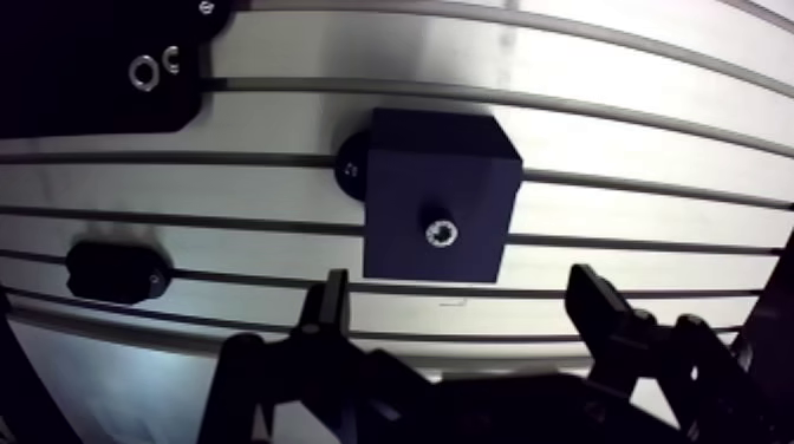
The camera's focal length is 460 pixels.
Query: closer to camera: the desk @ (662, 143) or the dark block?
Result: dark block
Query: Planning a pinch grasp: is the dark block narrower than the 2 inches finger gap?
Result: nope
